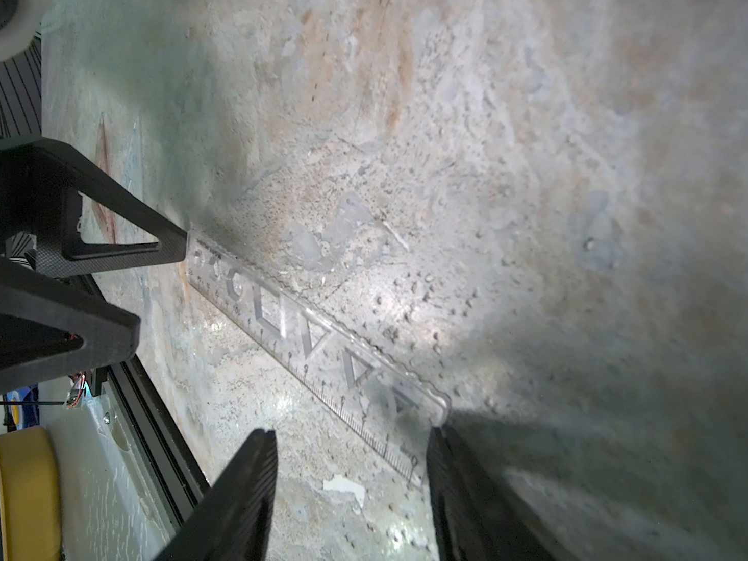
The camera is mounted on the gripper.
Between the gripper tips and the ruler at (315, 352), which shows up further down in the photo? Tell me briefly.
The gripper tips are further down in the photo.

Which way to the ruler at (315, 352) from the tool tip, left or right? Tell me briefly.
Measured against the claw, the ruler at (315, 352) lies left.

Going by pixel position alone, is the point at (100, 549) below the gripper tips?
Yes.

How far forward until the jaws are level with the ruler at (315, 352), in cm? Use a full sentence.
The ruler at (315, 352) lies ahead of the gripper tips, along the gripper axis, by 3.4 cm.

